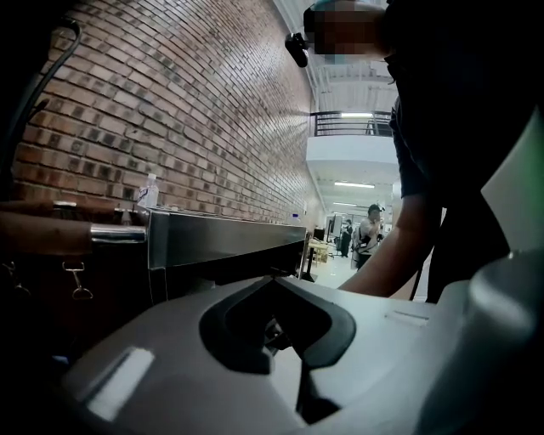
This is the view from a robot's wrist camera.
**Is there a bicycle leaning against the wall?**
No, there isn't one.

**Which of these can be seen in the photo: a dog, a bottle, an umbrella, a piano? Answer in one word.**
Bottle

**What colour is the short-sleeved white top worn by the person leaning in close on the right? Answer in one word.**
Dark

**3 metres — is point (x=289, y=189) closer than that to the camera? Yes or no?**
Yes

